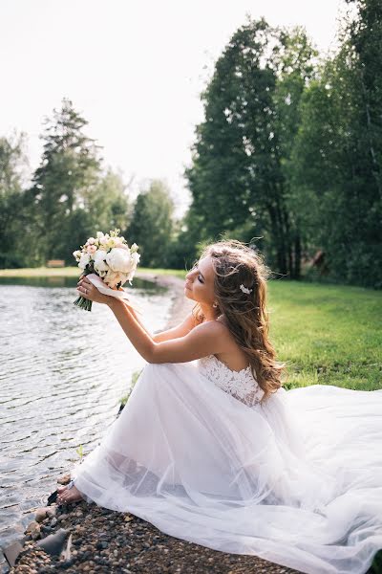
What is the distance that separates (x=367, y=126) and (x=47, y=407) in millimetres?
18151

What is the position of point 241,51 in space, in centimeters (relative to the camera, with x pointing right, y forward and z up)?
(307, 3200, 1441)

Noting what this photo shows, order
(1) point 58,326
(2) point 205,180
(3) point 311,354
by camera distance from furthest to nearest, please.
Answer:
(2) point 205,180, (1) point 58,326, (3) point 311,354

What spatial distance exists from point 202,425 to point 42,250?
190 feet

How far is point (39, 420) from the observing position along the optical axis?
20.9 feet

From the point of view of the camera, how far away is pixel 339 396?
524 centimetres

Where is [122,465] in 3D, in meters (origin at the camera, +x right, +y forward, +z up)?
(-0.49, 3.77, -1.28)

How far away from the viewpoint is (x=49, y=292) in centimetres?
2406

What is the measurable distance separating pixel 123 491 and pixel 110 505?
0.13m

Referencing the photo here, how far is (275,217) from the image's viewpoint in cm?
3362

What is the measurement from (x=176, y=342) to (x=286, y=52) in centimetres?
3193

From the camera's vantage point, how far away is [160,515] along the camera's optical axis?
11.1 feet

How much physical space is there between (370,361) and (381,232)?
14728mm

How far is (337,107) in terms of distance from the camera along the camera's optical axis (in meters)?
21.8

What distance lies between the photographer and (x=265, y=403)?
3.97 meters

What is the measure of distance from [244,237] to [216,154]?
5.82 metres

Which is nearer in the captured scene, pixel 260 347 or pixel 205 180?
pixel 260 347

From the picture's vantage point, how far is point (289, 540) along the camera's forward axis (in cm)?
299

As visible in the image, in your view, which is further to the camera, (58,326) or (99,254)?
(58,326)

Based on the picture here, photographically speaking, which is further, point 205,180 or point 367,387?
point 205,180

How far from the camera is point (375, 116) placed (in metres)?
20.3

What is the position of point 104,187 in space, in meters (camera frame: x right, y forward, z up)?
(-10.01, 60.56, 11.45)

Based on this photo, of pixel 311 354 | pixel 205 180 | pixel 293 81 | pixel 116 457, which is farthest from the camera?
pixel 205 180
